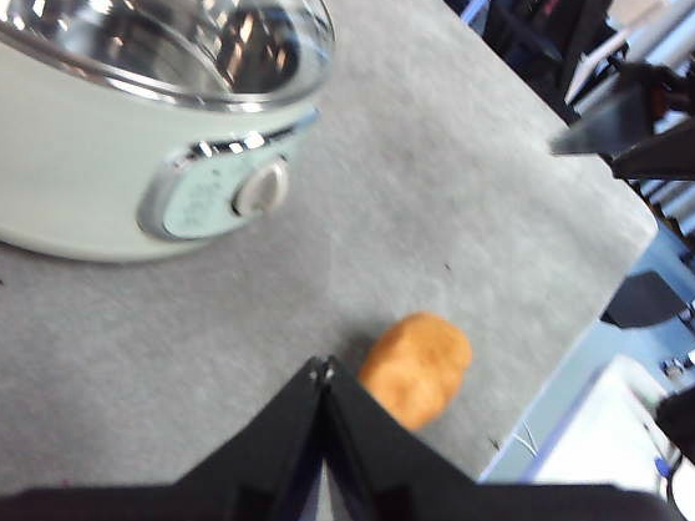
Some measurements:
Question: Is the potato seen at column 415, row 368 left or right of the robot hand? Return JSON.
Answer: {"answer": "right"}

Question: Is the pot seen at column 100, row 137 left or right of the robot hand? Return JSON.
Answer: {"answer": "left"}

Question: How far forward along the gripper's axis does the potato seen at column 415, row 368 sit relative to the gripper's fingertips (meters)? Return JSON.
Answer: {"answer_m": 0.188}

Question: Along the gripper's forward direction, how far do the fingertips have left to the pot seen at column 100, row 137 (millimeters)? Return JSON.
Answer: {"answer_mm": 133}

